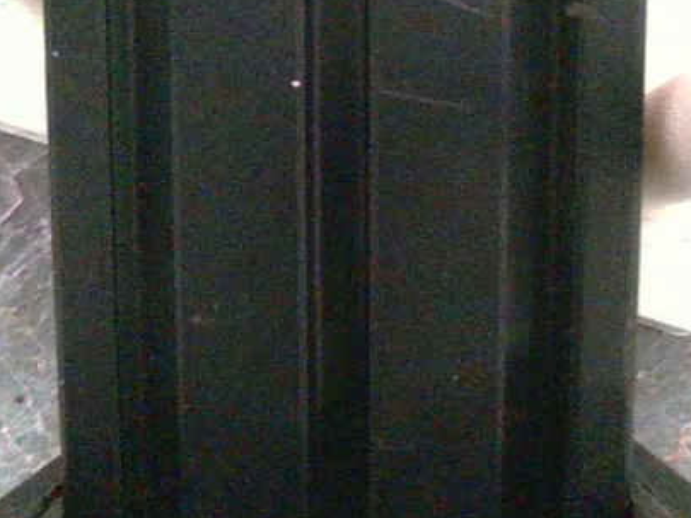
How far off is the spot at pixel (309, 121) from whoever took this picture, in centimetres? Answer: The spot at pixel (309, 121) sits about 7 centimetres away.
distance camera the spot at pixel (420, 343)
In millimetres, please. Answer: Looks like 70 millimetres.
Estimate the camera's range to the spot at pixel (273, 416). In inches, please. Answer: Looks like 3 inches.
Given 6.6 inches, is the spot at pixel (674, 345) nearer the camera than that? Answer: yes
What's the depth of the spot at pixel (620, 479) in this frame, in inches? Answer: The depth is 3 inches.
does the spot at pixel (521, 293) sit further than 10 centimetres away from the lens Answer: no
